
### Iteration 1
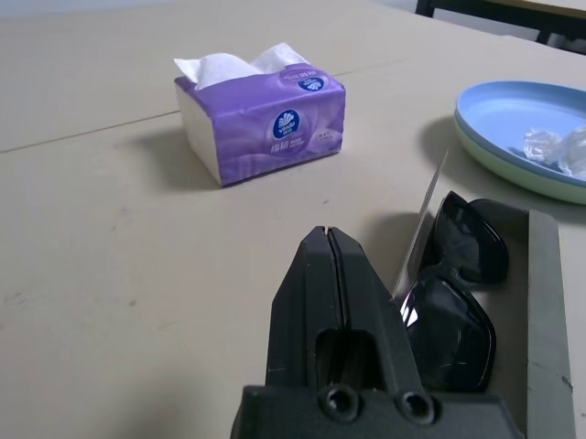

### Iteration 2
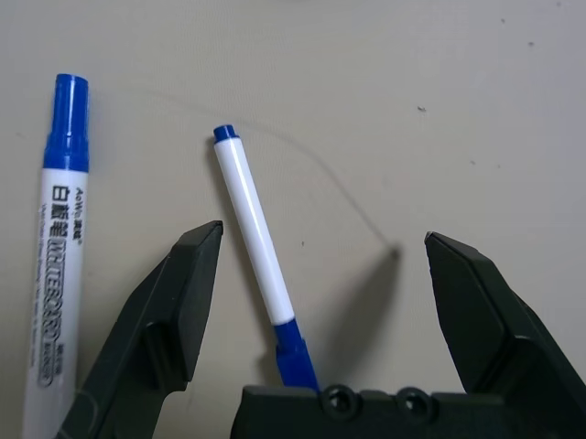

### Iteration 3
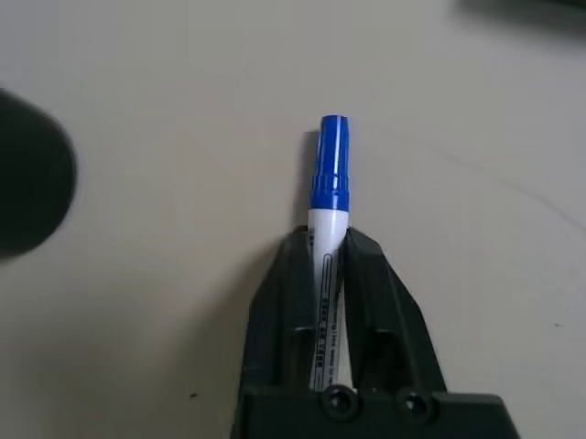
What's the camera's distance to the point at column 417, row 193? 0.125 m
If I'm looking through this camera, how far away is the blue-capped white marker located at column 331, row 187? 0.115 m
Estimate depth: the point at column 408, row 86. 0.127 m
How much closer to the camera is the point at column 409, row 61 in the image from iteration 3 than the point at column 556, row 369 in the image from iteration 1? 0.031 m
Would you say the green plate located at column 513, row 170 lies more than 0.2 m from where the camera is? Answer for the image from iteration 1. Yes
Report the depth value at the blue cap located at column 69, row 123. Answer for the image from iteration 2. 0.124 m
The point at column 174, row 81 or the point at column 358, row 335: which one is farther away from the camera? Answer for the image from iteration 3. The point at column 174, row 81
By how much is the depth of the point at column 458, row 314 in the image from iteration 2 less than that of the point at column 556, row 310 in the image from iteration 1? 0.084 m
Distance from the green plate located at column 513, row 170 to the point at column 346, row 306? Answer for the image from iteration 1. 0.260 m
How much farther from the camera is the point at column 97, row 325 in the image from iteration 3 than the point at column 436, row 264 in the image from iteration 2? 0.026 m
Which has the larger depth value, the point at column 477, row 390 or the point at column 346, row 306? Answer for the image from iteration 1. The point at column 477, row 390
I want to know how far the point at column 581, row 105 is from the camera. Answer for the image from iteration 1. 0.380 m
